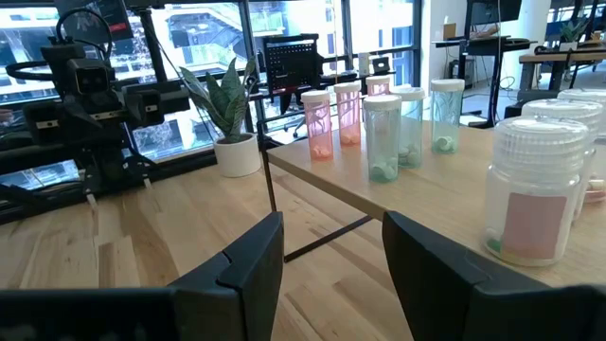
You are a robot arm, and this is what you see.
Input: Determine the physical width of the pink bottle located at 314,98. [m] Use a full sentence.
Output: The true width of the pink bottle located at 314,98 is 0.022 m.
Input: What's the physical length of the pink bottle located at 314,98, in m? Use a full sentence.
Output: A ruler laid along the pink bottle located at 314,98 would read about 0.064 m.
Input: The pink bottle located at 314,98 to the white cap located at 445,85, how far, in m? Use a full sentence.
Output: The estimated distance from the white cap located at 445,85 to the pink bottle located at 314,98 is 0.108 m.
